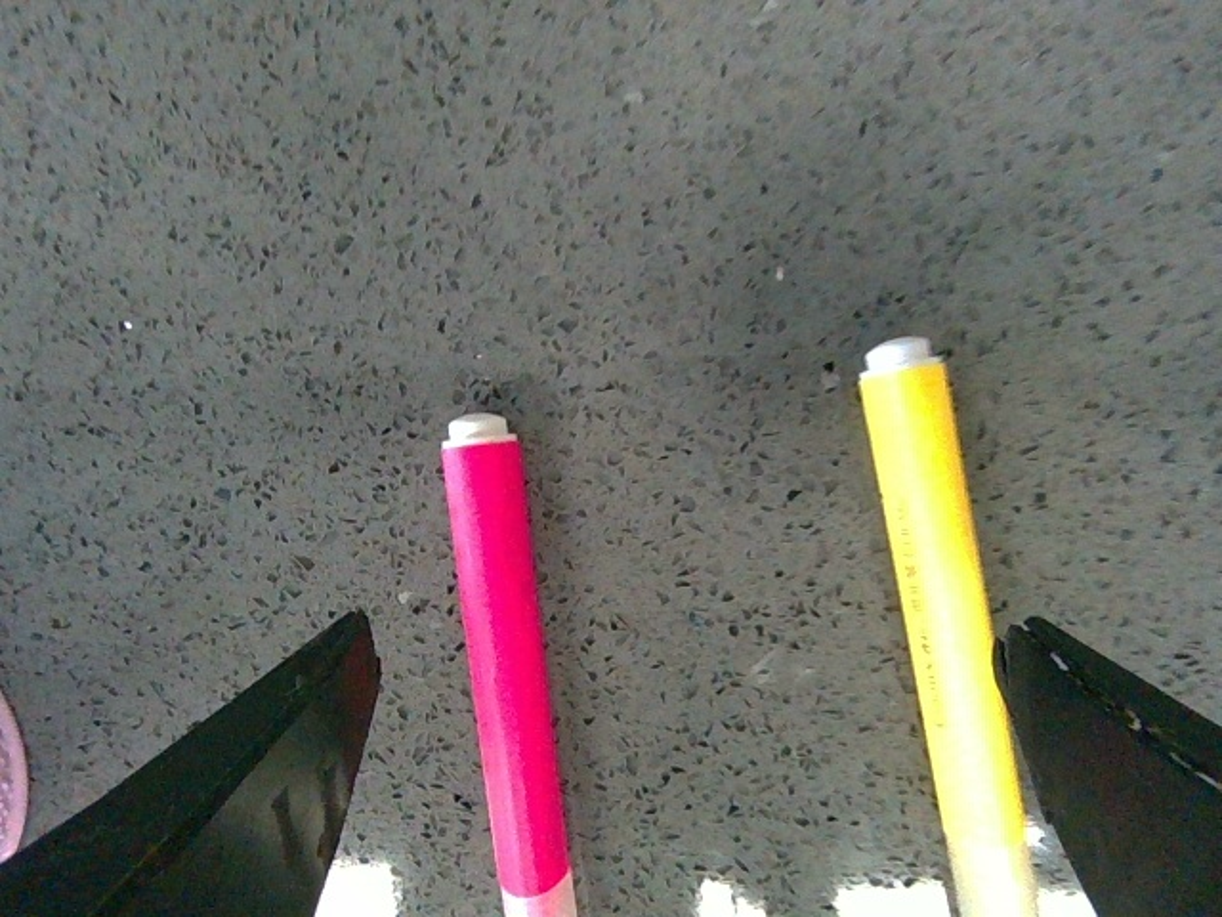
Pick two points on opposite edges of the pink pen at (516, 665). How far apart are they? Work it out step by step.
Actual span ~ 1.4 cm
Endpoints: (472, 671), (544, 662)
Apparent span = sqrt((544 - 472)**2 + (671 - 662)**2) = 73 px
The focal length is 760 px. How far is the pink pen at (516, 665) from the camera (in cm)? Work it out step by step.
Distance = focal length * actual span / apparent span = 760 * 1.4 / 73 = 14.6 cm
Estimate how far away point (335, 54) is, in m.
0.161
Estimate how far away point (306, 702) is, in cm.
8.1
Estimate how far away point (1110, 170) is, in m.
0.141
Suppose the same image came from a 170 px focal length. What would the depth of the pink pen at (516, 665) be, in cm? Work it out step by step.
Distance = focal length * actual span / apparent span = 170 * 1.4 / 73 = 3.3 cm
